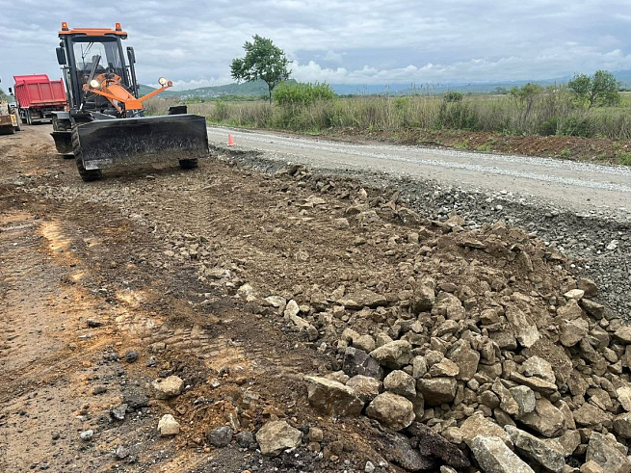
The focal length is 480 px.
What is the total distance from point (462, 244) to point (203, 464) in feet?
11.5

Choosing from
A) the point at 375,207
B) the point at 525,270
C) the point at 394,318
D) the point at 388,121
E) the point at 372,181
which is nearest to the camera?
the point at 394,318

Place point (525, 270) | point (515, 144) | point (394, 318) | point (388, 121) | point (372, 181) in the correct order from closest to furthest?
point (394, 318) < point (525, 270) < point (372, 181) < point (515, 144) < point (388, 121)

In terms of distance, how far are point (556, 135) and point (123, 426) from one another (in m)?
13.7

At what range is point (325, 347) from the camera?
3437 mm

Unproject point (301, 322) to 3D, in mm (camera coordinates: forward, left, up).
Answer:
(3725, 113, -671)

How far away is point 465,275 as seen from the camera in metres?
4.27

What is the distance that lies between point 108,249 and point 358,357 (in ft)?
11.3

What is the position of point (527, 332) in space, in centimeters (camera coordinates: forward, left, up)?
(360, -161, -73)

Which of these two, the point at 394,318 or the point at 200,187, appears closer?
the point at 394,318

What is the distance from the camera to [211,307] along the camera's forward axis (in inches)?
157

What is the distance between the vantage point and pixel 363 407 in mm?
2820

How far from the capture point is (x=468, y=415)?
2.97 meters

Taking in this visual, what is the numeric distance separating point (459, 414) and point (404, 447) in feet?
1.77

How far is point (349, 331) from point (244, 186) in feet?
17.0

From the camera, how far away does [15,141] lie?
18199 millimetres

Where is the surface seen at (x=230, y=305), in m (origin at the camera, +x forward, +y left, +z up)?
(4.03, 0.72, -0.59)

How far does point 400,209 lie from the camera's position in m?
6.33

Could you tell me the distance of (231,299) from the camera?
4169 millimetres

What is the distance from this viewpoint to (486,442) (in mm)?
2606

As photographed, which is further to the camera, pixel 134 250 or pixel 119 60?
pixel 119 60

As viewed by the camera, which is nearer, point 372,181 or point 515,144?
point 372,181

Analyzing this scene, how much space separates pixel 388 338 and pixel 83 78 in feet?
34.4
